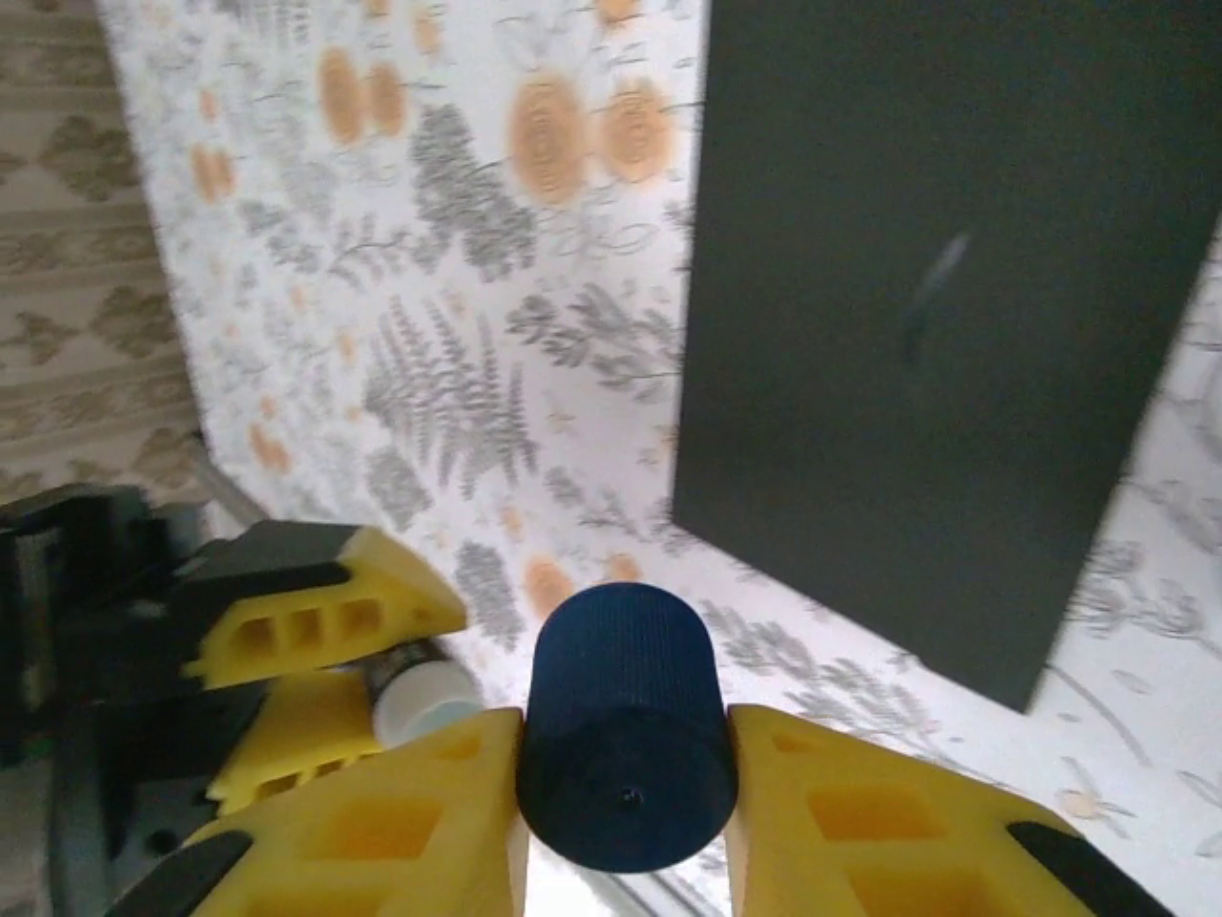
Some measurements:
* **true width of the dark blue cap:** 2 cm
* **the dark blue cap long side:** 3 cm
